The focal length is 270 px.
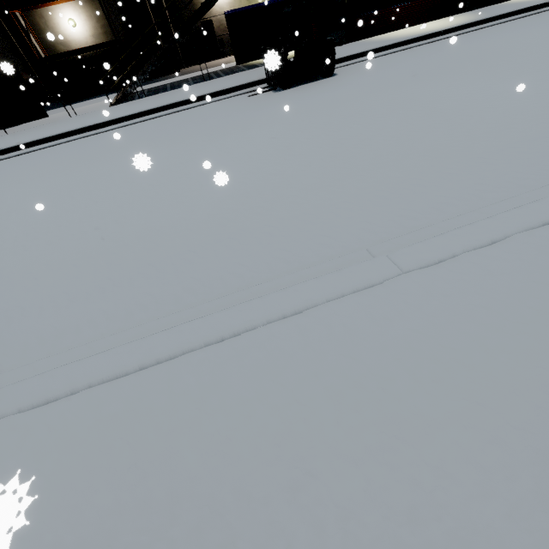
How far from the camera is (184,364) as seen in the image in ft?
8.39

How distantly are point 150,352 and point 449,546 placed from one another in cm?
257

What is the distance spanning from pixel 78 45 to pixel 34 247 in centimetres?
1967

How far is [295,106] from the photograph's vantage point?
8656mm

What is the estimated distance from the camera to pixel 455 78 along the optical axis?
26.1ft

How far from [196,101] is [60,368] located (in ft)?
38.1

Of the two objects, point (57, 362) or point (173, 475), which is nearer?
point (173, 475)

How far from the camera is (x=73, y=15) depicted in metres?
16.2

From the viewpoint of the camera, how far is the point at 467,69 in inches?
331

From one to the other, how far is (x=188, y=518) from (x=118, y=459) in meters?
0.73

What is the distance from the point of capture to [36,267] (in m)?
4.68

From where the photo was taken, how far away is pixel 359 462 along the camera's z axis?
1.83m

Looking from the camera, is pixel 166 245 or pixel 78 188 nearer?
pixel 166 245

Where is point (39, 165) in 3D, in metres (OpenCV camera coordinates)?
(-7.63, -3.51, 8.89)

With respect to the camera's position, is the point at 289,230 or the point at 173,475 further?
the point at 289,230

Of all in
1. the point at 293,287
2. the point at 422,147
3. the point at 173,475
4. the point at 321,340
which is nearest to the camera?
the point at 173,475

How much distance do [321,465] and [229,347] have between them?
1.21 metres

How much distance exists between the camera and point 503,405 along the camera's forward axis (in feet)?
6.29

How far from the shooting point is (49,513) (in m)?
1.92

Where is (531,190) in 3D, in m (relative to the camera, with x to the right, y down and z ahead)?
(3.50, -1.14, 3.74)

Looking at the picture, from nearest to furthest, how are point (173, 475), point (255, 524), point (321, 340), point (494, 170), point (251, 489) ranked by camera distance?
point (255, 524) < point (251, 489) < point (173, 475) < point (321, 340) < point (494, 170)

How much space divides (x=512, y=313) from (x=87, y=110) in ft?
61.0

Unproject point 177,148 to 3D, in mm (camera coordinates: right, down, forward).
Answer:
(-2716, -3537, 7727)
